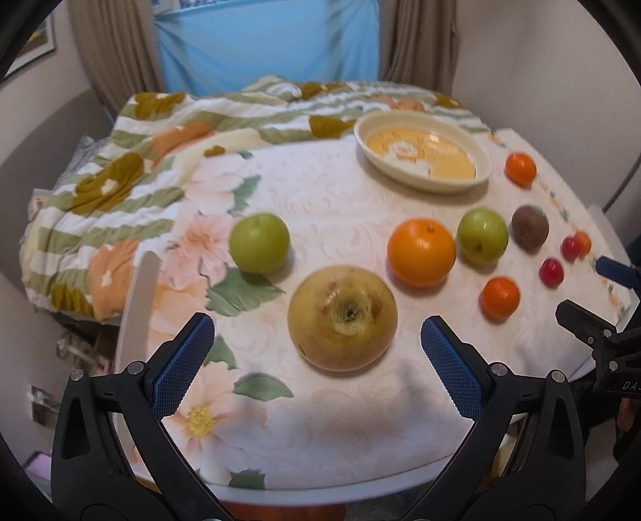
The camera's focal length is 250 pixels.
Could you tell me how far apart the surface at column 326, row 170 and the large orange at column 421, row 251 really are, in cm?
Best guess: 17.9 cm.

What is the distance between the camera and the large orange at column 421, row 251, in cm?
About 17.2 cm.

Which has more distance from the camera: the surface at column 326, row 170 or the big yellow-brown russet apple at column 343, row 319?
The surface at column 326, row 170 is the farther one.

What's the z-distance of the surface at column 276, row 58 from the camera, in cm?
Its depth is about 112.9 cm.

In this image, which is closer: the surface at column 372, row 63 or the surface at column 277, row 375?
The surface at column 277, row 375 is nearer.

Based on this photo, what's the distance between the big yellow-brown russet apple at column 343, row 319 and the surface at column 192, row 350, in cm?
~8.0 cm

Of the surface at column 192, row 350 and the surface at column 414, row 149, which has the smaller depth?
Going with the surface at column 192, row 350.

